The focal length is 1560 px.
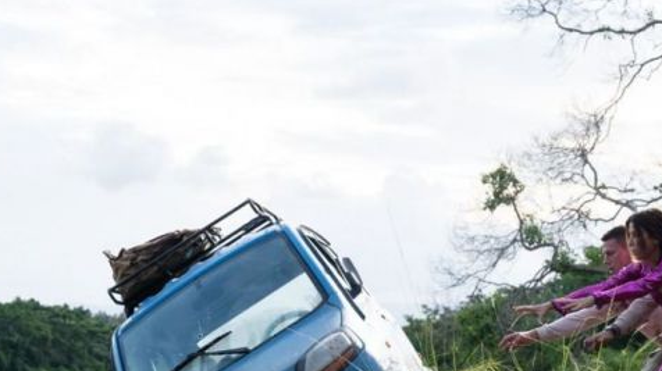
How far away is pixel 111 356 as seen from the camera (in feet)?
29.7

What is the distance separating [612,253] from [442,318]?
2.06 m

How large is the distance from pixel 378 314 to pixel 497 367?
122cm

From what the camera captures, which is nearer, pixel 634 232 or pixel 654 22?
pixel 634 232

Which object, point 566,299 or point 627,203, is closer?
point 566,299

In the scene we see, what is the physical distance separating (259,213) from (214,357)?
7.60 ft

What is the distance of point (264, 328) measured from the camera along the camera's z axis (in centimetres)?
845

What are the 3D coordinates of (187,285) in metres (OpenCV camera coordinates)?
(-0.83, 0.58, 9.09)

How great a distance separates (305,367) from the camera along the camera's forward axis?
7.54 m

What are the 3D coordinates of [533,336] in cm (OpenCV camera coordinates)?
(91, 68, 697)

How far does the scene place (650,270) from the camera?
7.43 meters

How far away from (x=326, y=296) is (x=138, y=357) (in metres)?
1.15

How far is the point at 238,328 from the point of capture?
28.0 ft

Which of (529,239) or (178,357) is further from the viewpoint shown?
(529,239)

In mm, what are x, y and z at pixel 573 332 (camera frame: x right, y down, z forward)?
(1132, 688, 7257)

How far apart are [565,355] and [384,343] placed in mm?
1443

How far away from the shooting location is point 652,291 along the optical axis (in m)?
7.15

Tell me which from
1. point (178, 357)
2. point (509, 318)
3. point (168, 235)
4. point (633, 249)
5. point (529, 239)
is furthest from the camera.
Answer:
point (529, 239)

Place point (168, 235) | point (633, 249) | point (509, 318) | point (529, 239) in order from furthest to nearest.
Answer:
point (529, 239)
point (509, 318)
point (168, 235)
point (633, 249)

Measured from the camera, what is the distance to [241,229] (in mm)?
10472

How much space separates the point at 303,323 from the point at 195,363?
2.19 ft

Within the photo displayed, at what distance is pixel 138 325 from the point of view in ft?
29.6

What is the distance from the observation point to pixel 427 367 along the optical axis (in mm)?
8559
